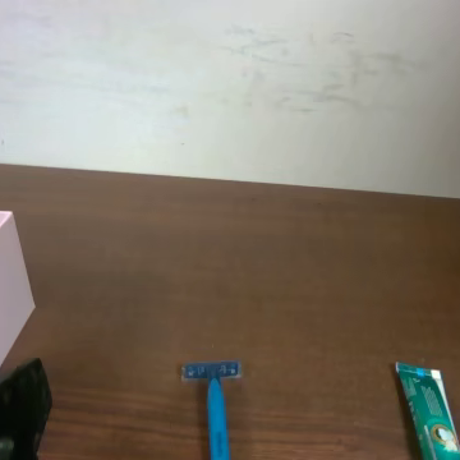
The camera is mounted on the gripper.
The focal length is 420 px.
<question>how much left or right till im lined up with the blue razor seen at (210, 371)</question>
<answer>2.9 centimeters to the left to line up with the blue razor seen at (210, 371).</answer>
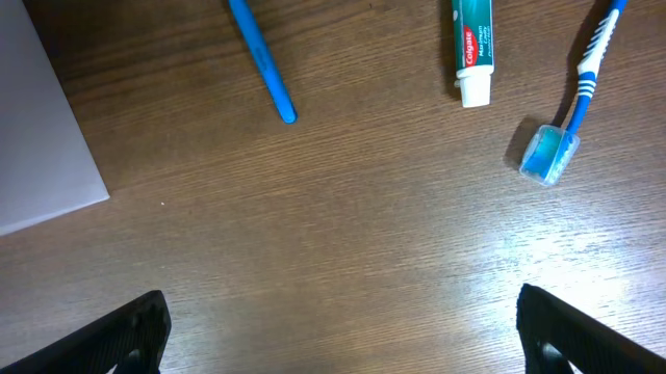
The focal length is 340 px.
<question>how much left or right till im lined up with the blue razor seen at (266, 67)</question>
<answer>4.3 centimeters to the left to line up with the blue razor seen at (266, 67).</answer>
